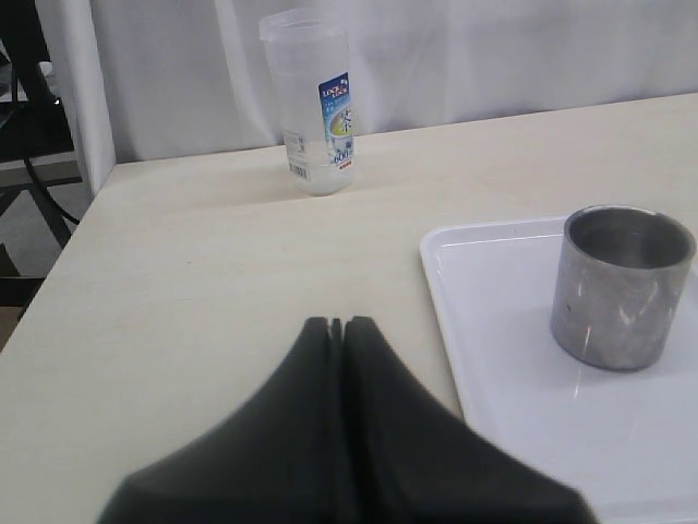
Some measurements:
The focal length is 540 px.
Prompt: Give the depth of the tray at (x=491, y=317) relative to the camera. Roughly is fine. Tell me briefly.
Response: Looks like 0.39 m.

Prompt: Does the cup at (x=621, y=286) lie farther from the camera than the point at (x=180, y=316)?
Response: no

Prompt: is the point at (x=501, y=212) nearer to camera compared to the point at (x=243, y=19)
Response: yes

